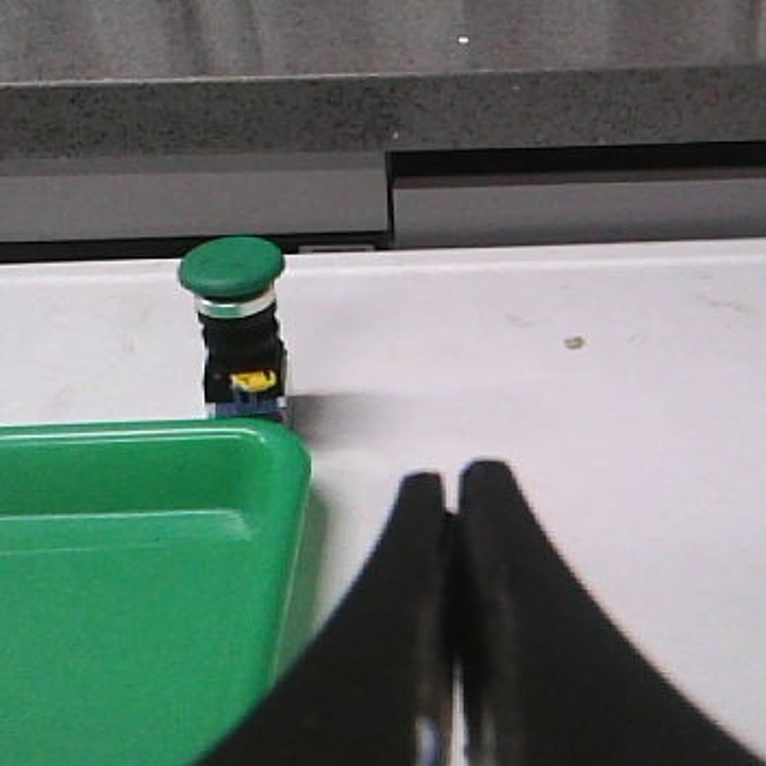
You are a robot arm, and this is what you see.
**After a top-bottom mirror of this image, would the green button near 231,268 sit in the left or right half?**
left

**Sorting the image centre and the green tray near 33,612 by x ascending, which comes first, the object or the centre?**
the object

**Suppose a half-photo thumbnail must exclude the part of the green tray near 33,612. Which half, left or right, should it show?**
right

